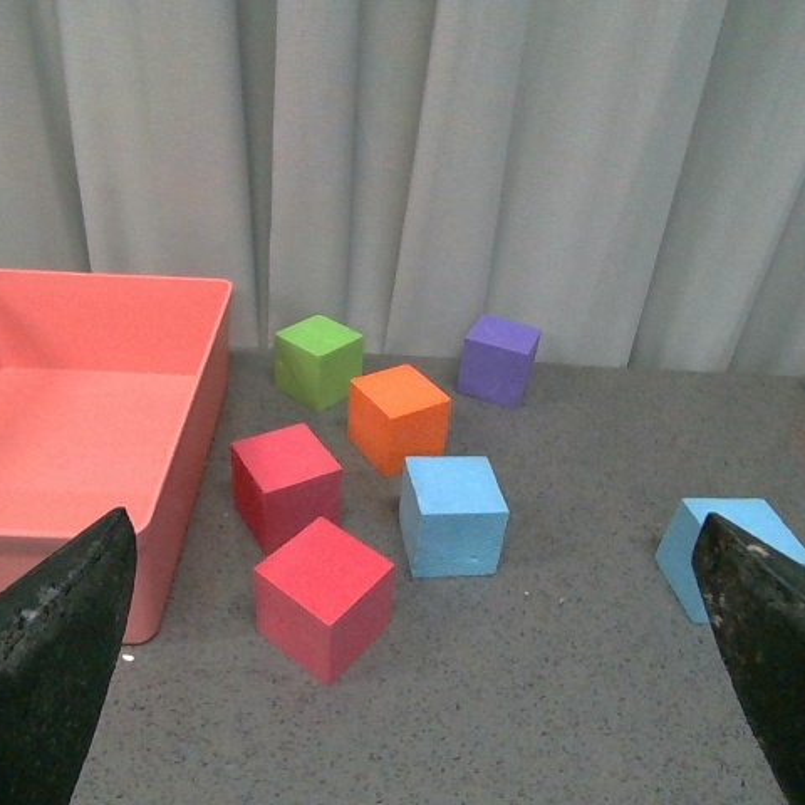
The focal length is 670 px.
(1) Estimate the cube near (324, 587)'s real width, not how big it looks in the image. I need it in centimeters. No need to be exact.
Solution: 8 cm
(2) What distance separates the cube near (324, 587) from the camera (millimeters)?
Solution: 377 mm
